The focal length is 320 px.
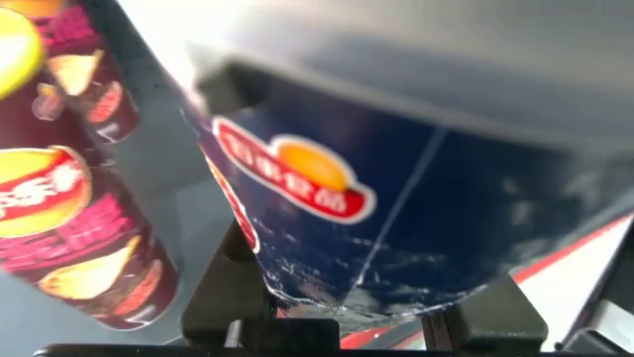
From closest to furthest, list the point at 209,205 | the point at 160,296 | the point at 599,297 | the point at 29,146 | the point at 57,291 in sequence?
1. the point at 29,146
2. the point at 57,291
3. the point at 160,296
4. the point at 209,205
5. the point at 599,297

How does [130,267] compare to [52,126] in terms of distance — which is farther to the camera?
[130,267]

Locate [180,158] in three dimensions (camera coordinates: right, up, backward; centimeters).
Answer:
(-13.6, 2.4, -32.2)

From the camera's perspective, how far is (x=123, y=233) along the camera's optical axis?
17.0 cm

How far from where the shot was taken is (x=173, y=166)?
1.037ft

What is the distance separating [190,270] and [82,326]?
7.9 centimetres

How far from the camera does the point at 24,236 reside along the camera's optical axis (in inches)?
5.32

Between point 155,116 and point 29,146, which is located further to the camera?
point 155,116

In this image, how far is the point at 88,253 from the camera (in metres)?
0.161

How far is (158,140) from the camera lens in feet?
1.089

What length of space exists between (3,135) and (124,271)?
104 mm

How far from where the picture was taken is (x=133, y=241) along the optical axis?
18.0 cm

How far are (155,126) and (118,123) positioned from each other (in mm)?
34

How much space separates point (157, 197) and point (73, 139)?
176mm

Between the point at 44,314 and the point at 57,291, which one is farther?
the point at 44,314

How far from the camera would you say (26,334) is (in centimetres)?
22.0

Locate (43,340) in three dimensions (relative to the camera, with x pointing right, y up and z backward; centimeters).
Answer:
(-18.8, -10.9, -22.0)

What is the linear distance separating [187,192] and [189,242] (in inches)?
2.04

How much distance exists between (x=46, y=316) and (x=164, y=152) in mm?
164

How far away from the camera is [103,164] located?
147mm

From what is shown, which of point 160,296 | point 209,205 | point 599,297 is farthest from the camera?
point 599,297

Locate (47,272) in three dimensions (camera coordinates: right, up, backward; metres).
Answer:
(-0.134, -0.044, -0.158)

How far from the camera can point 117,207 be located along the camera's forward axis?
6.34 inches
